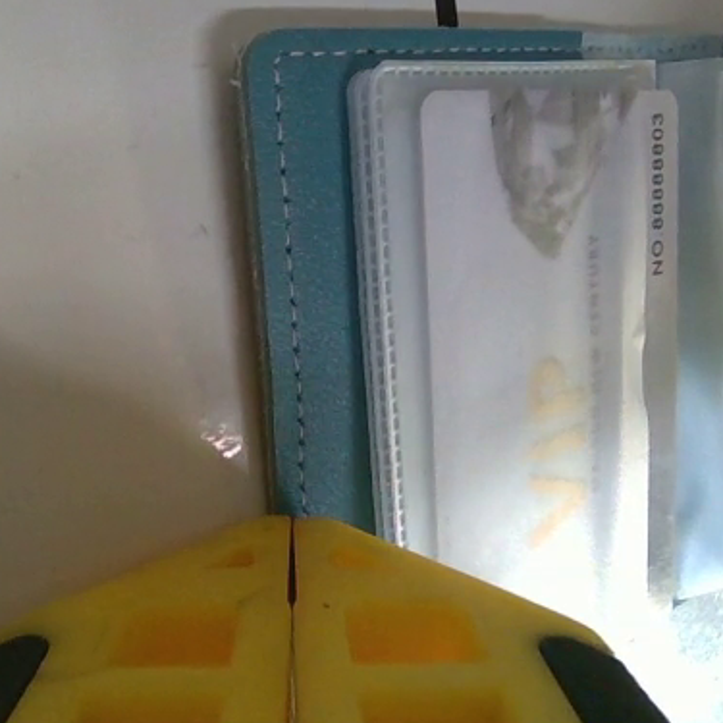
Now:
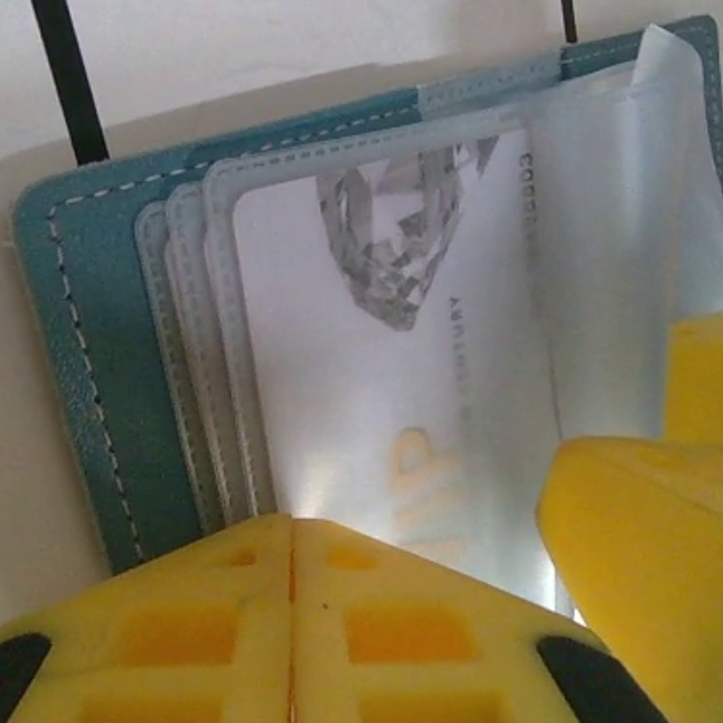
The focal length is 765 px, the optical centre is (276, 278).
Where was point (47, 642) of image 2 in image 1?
on the gripper
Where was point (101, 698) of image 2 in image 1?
on the gripper
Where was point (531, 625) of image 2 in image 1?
on the gripper
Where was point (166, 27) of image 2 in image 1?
out of view
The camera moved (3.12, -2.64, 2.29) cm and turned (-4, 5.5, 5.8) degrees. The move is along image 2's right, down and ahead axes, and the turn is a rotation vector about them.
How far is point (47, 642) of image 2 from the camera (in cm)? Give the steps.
Same point in image 1: it moves with the camera, so can't triangulate
Depth by eye ≈ 6.3 cm
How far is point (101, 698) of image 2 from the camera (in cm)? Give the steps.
Same point in image 1: it moves with the camera, so can't triangulate
Depth by eye ≈ 5.8 cm
